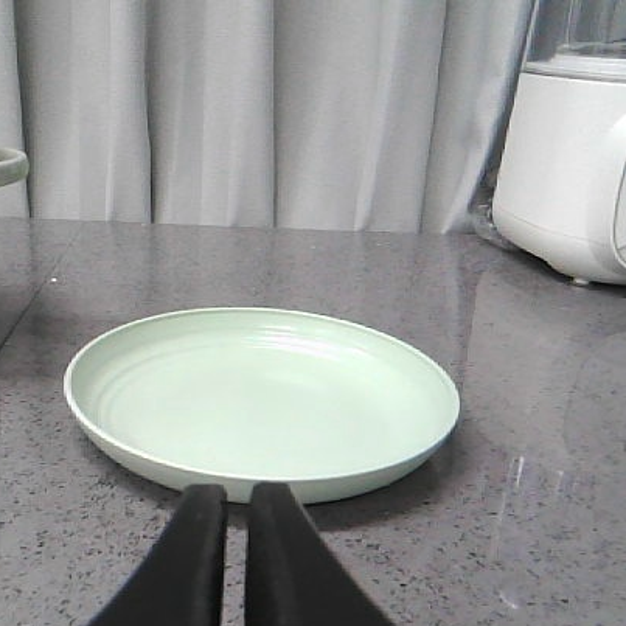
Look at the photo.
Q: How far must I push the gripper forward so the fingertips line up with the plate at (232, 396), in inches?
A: 11.0 in.
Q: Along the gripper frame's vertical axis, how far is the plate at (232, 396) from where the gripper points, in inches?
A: 4.1 in down.
